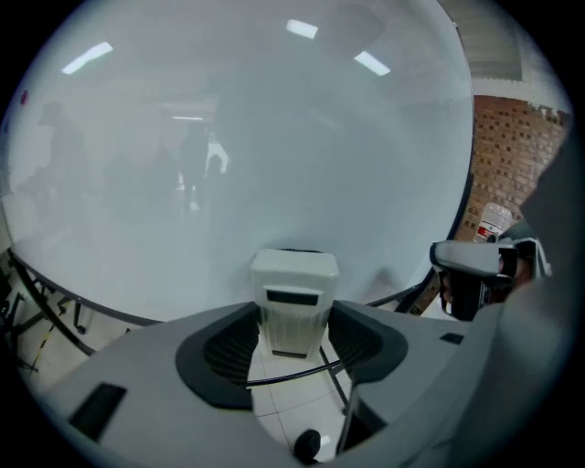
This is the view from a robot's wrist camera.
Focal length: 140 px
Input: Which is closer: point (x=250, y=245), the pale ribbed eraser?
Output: pale ribbed eraser
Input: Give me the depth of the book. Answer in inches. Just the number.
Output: Book not found.
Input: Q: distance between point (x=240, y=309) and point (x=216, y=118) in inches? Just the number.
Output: 5
